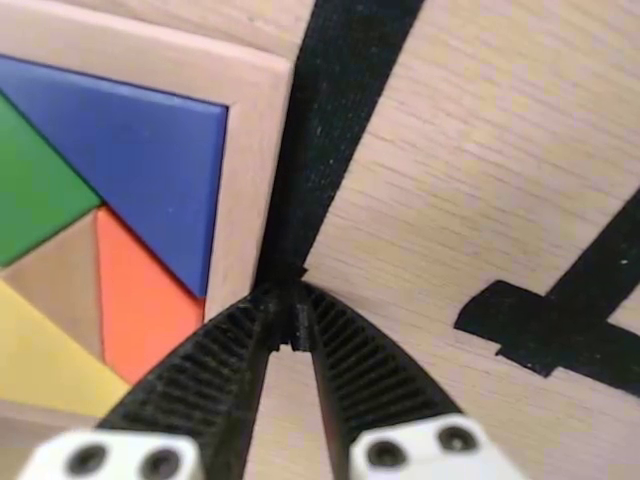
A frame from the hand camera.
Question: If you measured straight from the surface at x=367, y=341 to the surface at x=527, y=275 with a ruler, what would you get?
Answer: Approximately 0.045 m

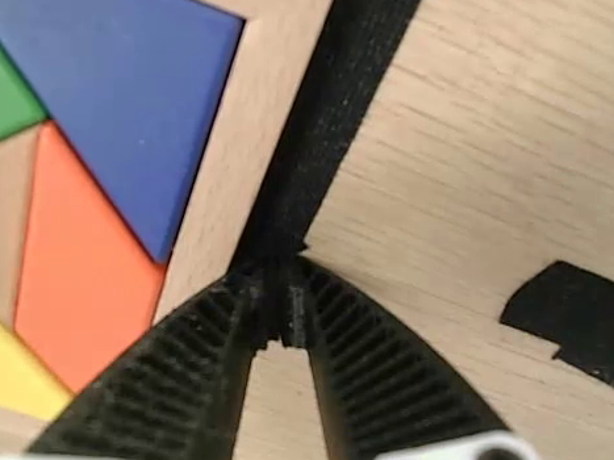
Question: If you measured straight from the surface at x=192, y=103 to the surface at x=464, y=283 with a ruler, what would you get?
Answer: Approximately 0.064 m

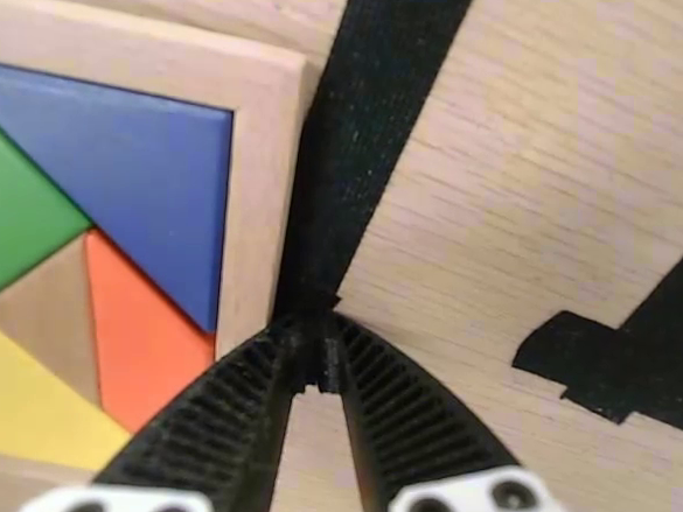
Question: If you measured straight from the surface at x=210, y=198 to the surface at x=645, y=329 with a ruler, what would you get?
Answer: Approximately 0.095 m

